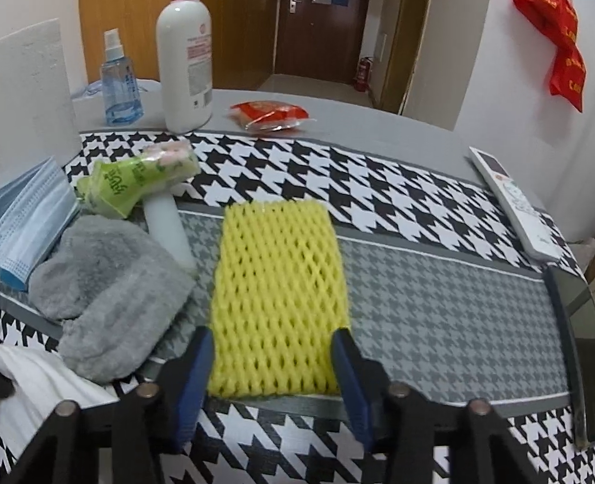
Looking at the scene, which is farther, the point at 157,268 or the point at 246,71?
the point at 246,71

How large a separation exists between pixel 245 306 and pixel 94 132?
1.053 feet

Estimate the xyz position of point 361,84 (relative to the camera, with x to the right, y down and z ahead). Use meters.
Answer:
(0.795, -1.879, 3.044)

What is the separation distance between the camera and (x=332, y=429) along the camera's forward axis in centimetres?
10.6

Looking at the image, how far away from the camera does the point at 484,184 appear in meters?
0.29

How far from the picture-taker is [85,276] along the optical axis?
0.11 meters

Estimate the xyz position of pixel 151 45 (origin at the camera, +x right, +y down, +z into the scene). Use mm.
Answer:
(-652, -942, 1007)

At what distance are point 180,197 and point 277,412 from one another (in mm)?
161

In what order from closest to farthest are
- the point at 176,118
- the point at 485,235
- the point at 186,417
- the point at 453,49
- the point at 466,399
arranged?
the point at 186,417
the point at 466,399
the point at 485,235
the point at 176,118
the point at 453,49

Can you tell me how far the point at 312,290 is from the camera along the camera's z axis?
13.6cm

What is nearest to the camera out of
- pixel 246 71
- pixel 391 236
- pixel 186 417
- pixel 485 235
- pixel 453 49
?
pixel 186 417

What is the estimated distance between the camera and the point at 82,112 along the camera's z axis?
1.096 feet

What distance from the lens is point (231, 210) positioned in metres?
0.17

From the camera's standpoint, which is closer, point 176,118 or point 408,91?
point 176,118

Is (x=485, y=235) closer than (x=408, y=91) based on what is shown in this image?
Yes

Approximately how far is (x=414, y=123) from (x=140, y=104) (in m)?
0.38

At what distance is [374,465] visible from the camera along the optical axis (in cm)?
9.5

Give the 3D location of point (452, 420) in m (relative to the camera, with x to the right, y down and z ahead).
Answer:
(0.047, 0.051, 0.064)

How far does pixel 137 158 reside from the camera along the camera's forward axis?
15.4 cm

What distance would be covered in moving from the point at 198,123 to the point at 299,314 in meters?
0.24

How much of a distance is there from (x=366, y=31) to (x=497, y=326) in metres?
3.72

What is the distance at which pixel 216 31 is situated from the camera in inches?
54.53

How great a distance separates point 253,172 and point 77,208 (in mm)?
147
